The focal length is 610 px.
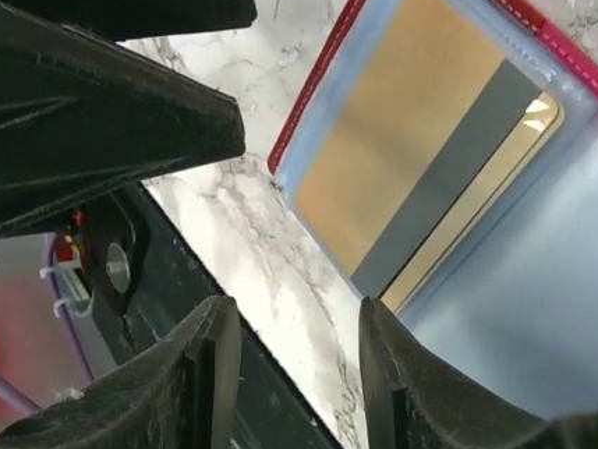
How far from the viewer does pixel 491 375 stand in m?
0.158

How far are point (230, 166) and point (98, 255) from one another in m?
0.156

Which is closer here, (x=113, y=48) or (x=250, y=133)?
(x=113, y=48)

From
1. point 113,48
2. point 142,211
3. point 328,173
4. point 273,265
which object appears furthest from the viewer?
point 142,211

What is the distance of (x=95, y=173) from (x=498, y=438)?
108 mm

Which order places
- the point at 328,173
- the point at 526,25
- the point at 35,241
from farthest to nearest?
the point at 35,241 → the point at 328,173 → the point at 526,25

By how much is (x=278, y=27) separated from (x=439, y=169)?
0.098 metres

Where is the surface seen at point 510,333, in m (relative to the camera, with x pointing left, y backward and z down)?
(-0.054, -0.152, 0.028)

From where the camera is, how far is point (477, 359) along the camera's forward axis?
162 mm

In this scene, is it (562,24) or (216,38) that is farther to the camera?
(216,38)

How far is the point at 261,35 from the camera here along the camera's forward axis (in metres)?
0.235

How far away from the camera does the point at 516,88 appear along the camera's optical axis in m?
0.143

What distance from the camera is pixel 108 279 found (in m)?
0.373

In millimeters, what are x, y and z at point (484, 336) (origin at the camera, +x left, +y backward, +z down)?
(-49, -159, 30)

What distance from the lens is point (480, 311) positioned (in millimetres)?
159

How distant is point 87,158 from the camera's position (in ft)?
0.448

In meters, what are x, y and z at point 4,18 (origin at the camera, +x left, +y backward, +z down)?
(0.054, -0.114, -0.038)

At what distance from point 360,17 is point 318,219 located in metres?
0.065

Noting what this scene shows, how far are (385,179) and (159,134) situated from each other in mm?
72

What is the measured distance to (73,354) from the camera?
0.460 meters

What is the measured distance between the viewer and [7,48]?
11.3cm

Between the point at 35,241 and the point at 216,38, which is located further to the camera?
the point at 35,241

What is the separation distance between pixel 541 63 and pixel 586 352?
67mm
